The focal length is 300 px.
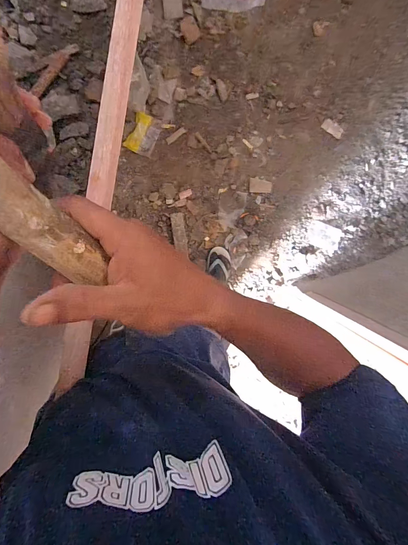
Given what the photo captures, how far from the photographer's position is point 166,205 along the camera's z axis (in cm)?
117.8

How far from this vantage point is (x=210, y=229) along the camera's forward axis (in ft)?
4.078

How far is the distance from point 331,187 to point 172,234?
2.279ft

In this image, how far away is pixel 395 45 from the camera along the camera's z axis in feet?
3.700

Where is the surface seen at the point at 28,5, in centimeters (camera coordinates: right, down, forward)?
(-62.8, -95.5, 100.1)

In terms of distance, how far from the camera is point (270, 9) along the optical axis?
111.1 cm

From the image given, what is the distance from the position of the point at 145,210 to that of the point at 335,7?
109.5 cm

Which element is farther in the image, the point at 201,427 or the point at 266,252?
the point at 266,252

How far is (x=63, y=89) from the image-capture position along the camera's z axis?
1.049 m

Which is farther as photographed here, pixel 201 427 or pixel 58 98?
pixel 58 98

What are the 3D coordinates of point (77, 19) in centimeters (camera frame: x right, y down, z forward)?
(-46.4, -93.1, 103.5)

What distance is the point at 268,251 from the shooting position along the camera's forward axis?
4.117 feet

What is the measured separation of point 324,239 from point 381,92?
635mm

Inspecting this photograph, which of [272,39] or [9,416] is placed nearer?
[9,416]

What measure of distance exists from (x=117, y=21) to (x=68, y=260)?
1.266 feet

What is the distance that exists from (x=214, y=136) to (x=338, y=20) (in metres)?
0.661

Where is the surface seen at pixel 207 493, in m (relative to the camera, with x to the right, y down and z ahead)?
(0.003, 0.163, 0.231)

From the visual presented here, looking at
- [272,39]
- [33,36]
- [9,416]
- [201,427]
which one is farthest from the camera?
[272,39]

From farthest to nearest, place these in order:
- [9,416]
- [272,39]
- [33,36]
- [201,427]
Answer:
[272,39], [33,36], [9,416], [201,427]

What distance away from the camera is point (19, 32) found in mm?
987

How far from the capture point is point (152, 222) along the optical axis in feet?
3.906

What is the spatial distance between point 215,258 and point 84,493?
1.029m

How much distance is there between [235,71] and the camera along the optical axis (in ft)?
3.820
